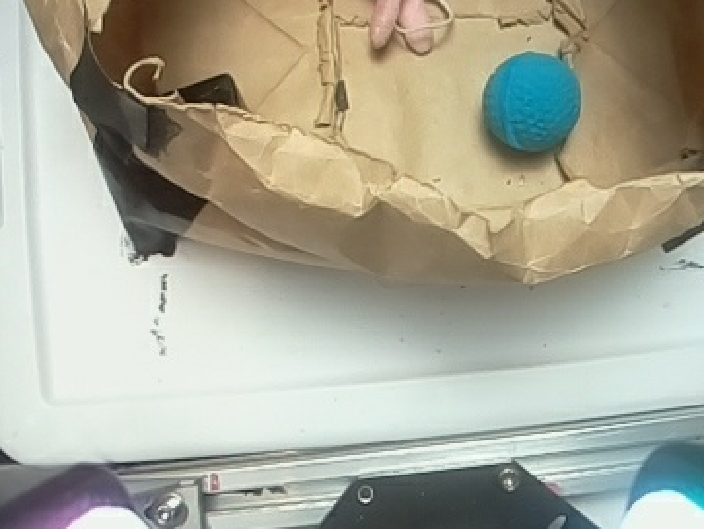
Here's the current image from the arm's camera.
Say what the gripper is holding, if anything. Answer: nothing visible
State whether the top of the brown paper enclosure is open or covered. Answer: open
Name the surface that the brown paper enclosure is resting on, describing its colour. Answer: a white surface
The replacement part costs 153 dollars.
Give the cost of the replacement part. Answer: 153 dollars
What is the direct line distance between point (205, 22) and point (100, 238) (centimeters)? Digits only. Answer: 11.3
